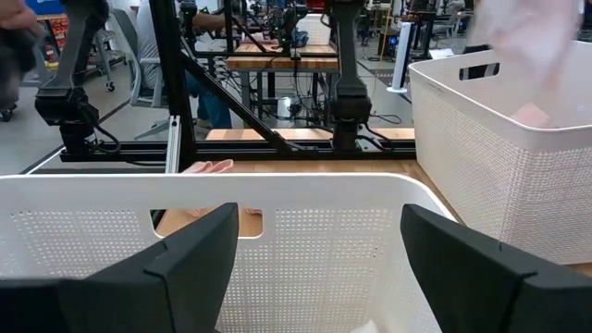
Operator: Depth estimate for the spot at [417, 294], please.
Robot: It's 195 mm away.
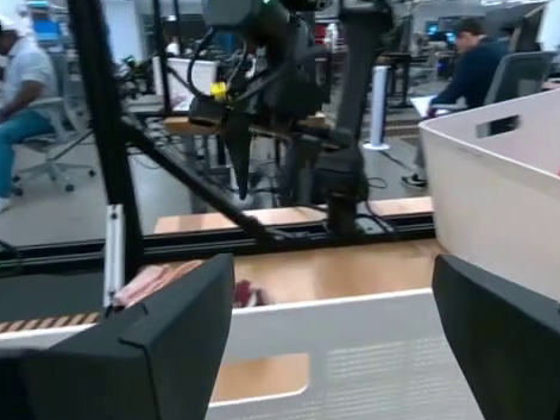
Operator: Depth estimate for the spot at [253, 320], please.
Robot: It's 181 mm away.
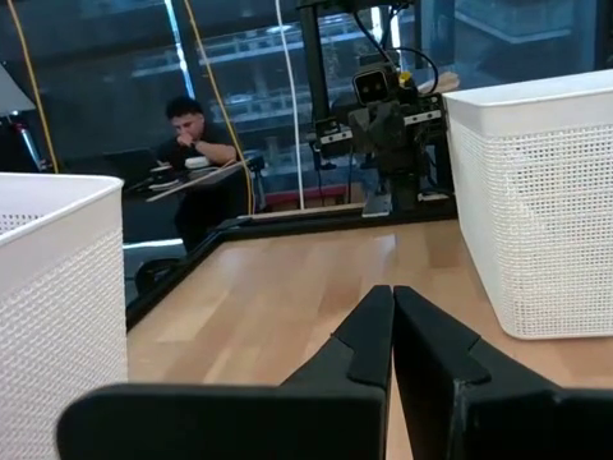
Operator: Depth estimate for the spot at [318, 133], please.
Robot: It's 602 mm away.
